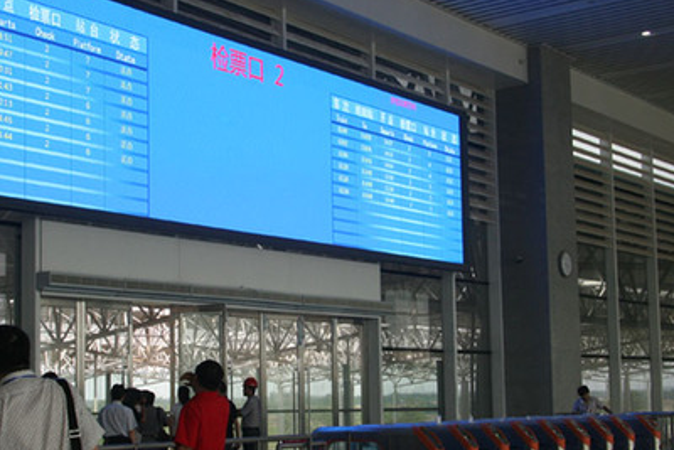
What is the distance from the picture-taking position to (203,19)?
14.0 m

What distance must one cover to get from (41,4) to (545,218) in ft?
31.5

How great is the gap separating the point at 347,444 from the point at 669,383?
14.3 m

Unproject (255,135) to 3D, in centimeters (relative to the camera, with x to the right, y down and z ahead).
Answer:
(-91, -100, 1337)

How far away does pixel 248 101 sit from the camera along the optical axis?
13337mm

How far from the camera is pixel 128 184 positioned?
1184cm

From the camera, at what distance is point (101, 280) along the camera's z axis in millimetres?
11979

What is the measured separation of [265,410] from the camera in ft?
48.2

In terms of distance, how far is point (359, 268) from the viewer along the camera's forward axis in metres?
15.8

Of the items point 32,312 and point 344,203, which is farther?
point 344,203

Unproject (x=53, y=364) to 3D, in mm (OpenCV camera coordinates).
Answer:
(-2840, 1399, 11898)

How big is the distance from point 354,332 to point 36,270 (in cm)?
589

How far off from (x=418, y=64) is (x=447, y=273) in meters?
3.15

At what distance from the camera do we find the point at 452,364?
17.8 m

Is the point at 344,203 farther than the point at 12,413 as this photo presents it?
Yes

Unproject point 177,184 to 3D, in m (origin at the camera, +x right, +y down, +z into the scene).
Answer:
(-1.65, -0.42, 12.36)

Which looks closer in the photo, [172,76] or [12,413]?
[12,413]

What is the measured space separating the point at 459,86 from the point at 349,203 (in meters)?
4.34

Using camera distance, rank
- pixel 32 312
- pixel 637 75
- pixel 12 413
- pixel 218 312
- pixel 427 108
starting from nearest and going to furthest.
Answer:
pixel 12 413, pixel 32 312, pixel 218 312, pixel 427 108, pixel 637 75

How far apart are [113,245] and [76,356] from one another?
120 centimetres

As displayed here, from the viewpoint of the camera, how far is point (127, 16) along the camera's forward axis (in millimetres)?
12062

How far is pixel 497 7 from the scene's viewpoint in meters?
16.9

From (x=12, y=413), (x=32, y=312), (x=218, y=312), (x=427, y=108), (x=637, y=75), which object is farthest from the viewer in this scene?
(x=637, y=75)
